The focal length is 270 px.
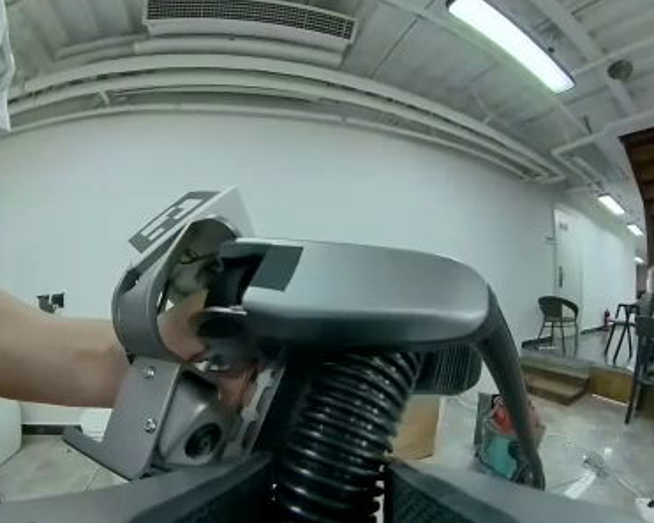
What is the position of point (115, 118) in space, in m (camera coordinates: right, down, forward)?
(-1.695, -1.265, 1.816)

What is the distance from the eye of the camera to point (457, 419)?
1716 millimetres

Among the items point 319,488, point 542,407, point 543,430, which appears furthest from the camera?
point 542,407

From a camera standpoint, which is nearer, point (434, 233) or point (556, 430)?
point (556, 430)

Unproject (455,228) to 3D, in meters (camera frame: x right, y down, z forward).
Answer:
(1.329, -0.385, 2.674)

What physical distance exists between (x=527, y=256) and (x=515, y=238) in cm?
34.5

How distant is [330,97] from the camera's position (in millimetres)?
2049

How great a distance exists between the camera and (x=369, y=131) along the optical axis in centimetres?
249.9

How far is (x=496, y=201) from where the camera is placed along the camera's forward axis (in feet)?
9.725

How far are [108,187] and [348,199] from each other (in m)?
1.916

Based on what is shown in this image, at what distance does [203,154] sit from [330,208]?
3.612ft

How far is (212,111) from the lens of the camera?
206.8cm

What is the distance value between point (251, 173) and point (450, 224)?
195.6 cm

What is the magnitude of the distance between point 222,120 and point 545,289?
4.332 meters

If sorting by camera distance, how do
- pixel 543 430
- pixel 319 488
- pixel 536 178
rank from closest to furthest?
1. pixel 319 488
2. pixel 543 430
3. pixel 536 178

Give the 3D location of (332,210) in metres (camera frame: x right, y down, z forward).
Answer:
(0.044, -0.426, 2.252)

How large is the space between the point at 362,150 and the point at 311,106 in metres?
0.589

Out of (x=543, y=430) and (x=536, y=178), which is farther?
(x=536, y=178)

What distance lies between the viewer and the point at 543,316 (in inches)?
111.89

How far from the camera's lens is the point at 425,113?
2296mm

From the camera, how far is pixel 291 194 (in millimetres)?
2165

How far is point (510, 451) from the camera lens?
35.45 inches

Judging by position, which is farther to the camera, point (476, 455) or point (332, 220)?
point (332, 220)
